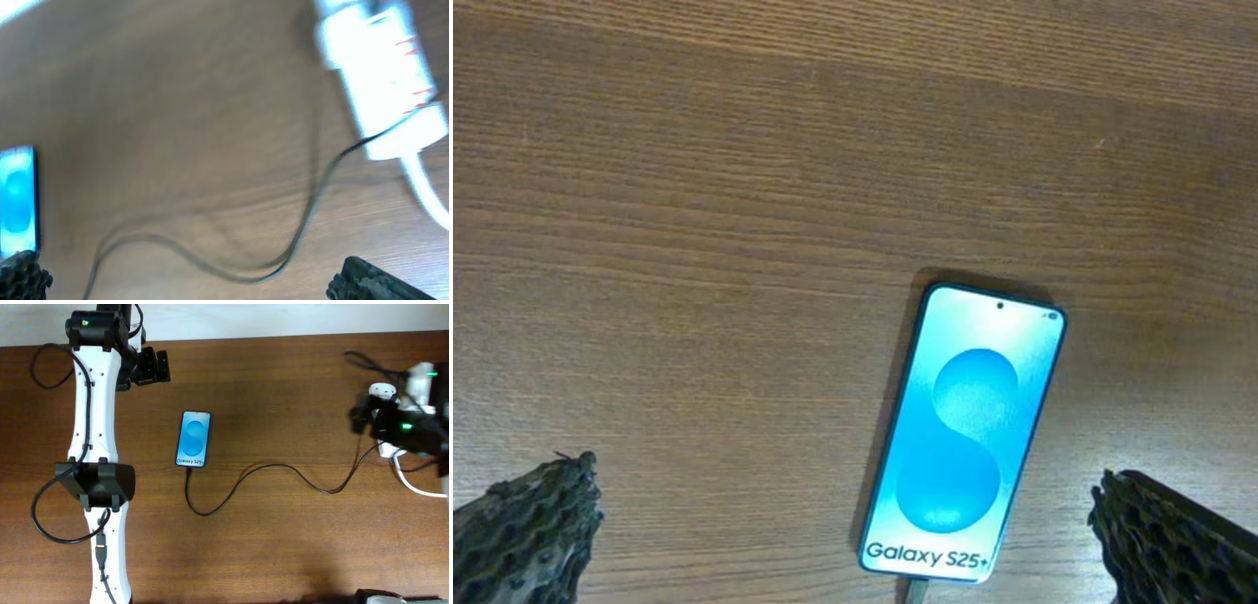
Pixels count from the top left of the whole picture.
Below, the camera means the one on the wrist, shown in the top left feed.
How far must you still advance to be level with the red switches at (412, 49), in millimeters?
Approximately 256 mm.

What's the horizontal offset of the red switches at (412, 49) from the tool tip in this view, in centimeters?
It comes to 21.9 cm to the right.

